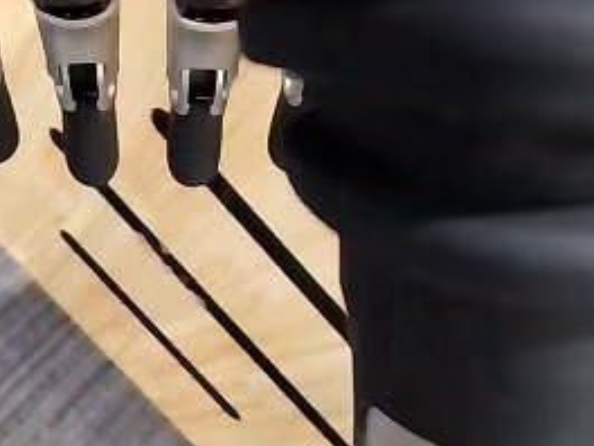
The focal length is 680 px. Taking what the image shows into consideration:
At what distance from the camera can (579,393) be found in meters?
0.067

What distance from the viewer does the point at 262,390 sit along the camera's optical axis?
44.4cm

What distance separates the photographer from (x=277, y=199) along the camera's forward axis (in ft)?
1.062

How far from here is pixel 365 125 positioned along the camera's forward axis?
6.6 cm

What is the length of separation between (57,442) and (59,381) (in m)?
0.057

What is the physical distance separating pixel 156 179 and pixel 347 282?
11.87 inches

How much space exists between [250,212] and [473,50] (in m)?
0.291

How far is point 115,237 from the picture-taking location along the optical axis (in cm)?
43.0

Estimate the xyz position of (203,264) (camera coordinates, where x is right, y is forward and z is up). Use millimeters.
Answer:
(-53, 392, -23)

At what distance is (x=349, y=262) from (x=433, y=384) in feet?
0.051

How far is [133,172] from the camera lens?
0.375m

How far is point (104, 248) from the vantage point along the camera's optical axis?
0.446 m

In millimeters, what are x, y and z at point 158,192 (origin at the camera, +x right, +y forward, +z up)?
(-76, 373, 17)

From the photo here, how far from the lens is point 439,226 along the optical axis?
0.204ft

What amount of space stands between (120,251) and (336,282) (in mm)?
165

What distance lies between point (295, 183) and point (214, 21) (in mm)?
70

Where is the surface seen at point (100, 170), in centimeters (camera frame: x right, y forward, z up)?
(-4.9, 16.8, 1.4)

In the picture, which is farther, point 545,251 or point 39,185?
point 39,185

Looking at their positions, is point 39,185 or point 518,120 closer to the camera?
point 518,120

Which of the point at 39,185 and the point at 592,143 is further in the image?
the point at 39,185

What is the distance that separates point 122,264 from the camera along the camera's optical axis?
1.459 feet
